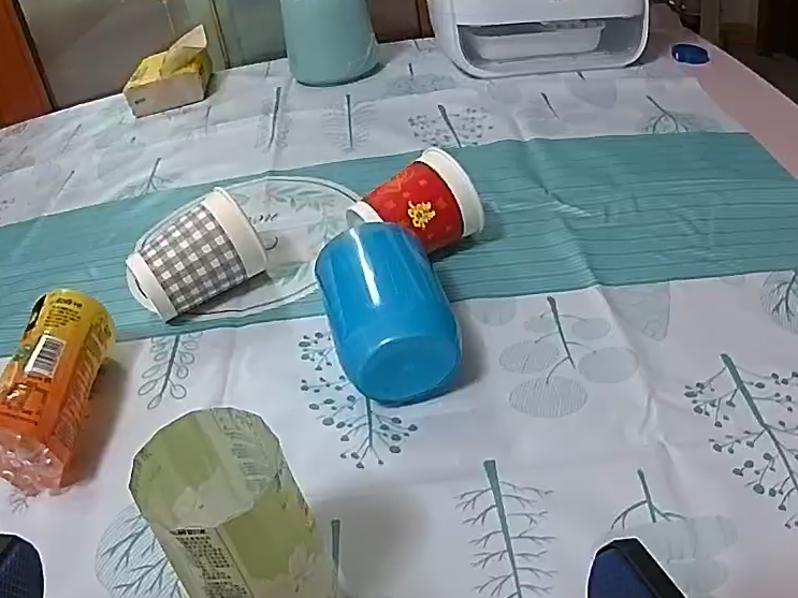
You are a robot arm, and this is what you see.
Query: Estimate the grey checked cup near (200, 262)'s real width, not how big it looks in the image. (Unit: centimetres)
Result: I'd say 9.1 cm.
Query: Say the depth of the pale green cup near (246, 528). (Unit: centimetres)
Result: Depth: 22.4 cm.
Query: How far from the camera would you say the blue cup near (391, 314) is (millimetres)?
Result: Roughly 362 mm from the viewpoint.
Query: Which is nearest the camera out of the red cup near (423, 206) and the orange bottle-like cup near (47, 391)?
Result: The nearer one is the orange bottle-like cup.
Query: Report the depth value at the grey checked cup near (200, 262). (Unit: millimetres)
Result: 458 mm, roughly.
